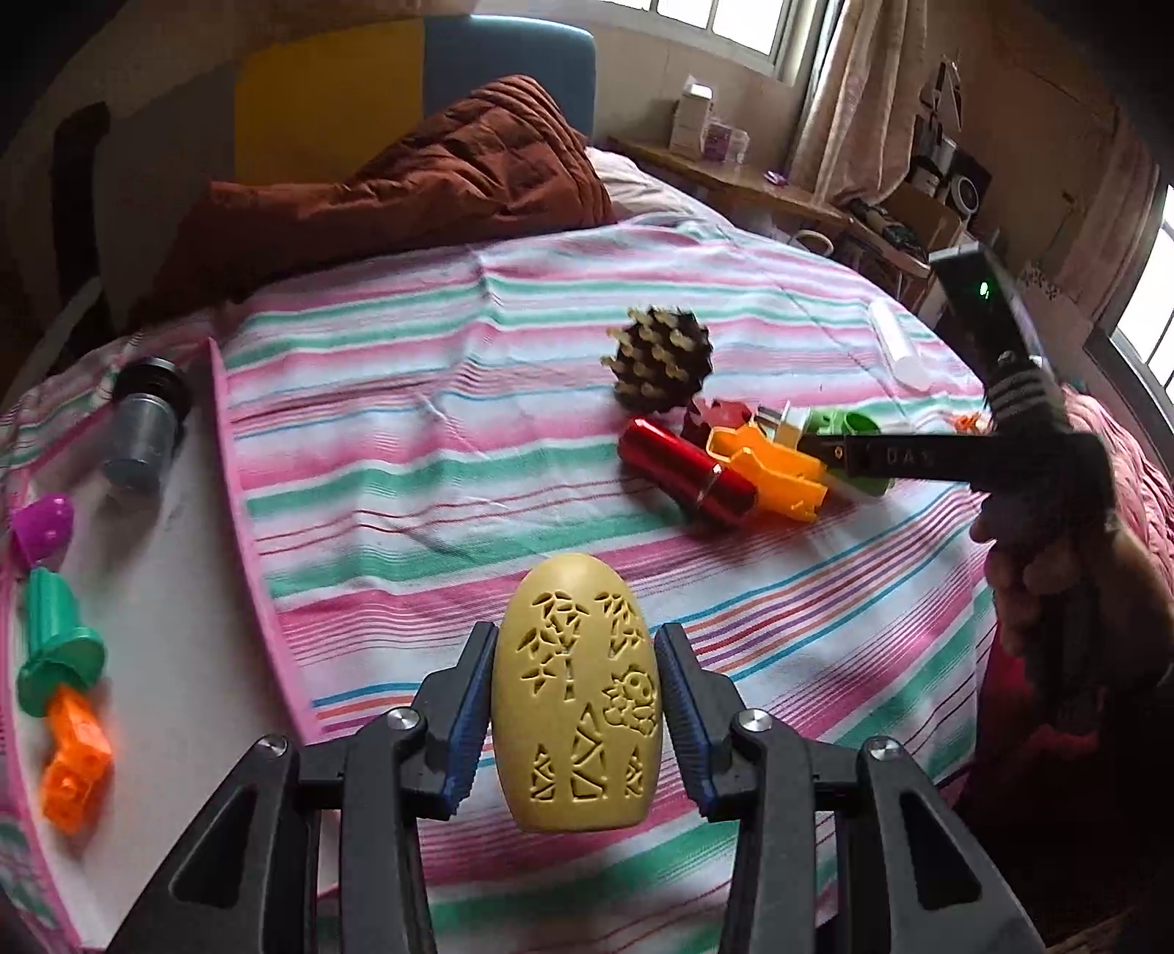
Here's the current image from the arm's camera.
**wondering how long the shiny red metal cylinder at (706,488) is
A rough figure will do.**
7 centimeters

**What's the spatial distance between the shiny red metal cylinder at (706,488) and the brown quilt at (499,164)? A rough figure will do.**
43 centimeters

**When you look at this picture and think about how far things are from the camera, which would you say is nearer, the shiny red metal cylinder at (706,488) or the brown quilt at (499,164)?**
the shiny red metal cylinder

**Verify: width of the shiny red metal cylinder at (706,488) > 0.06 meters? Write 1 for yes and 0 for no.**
0

